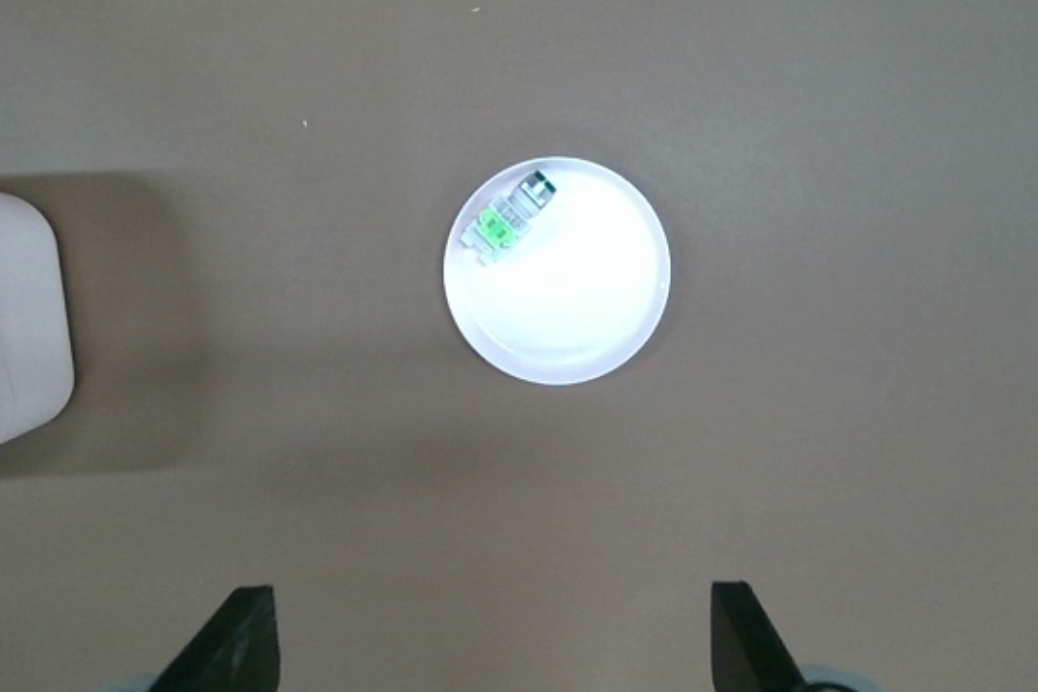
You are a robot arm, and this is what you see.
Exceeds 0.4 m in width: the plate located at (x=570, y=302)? No.
